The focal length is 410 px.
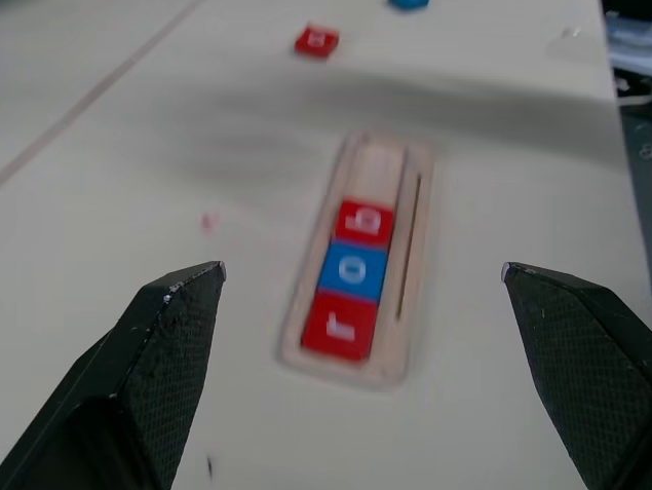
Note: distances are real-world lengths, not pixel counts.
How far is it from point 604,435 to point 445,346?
13.0cm

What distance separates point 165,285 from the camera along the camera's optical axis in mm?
77

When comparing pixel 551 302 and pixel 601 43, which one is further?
pixel 601 43

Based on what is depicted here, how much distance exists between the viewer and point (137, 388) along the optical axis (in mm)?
60

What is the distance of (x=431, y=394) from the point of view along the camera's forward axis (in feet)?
0.593

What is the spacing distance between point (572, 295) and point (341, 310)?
0.125 meters

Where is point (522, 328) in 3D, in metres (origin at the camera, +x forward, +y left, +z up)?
(0.094, -0.046, -0.020)

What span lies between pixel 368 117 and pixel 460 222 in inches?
4.07

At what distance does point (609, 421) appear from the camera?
6.5 cm

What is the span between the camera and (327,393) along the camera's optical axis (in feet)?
0.582

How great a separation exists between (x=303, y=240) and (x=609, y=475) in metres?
0.172

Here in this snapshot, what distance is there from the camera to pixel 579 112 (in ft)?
1.029

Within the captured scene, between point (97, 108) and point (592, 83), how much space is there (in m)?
0.389

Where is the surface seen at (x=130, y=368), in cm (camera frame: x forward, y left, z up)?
(5.9, 2.9, -1.8)

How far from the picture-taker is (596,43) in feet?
1.252

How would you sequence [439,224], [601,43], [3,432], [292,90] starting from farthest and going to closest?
[601,43], [292,90], [439,224], [3,432]

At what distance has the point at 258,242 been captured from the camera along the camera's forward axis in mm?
218

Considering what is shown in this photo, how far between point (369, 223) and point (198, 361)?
151mm

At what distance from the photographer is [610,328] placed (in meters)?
0.066

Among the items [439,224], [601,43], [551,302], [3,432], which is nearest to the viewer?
[551,302]

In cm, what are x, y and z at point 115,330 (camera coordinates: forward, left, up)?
(6.6, 3.5, -1.4)

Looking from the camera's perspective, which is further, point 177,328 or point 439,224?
point 439,224
